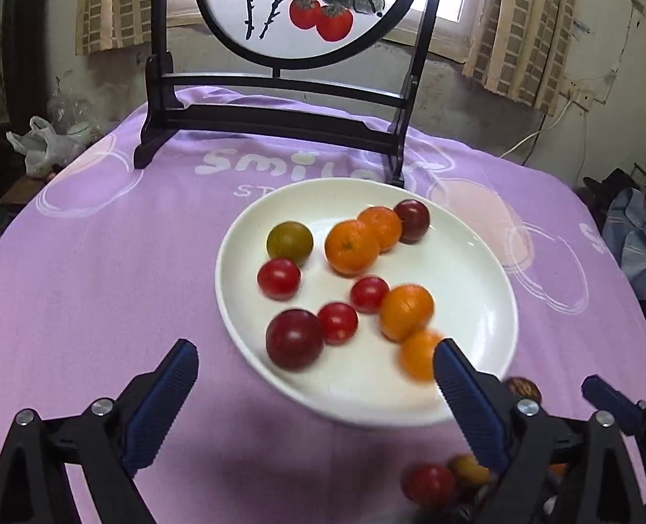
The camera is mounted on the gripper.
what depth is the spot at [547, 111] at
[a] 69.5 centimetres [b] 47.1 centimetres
[a] 69.5 centimetres
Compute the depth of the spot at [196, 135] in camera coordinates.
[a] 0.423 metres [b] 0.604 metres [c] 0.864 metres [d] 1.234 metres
[a] 0.423 metres
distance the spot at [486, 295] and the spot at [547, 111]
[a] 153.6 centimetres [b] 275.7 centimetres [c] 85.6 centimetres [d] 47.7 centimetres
[c] 85.6 centimetres
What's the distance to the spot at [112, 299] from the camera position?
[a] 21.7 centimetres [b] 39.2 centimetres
[a] 21.7 centimetres
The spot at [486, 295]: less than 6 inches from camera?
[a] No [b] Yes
[a] No
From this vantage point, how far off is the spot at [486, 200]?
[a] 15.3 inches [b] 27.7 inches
[a] 15.3 inches
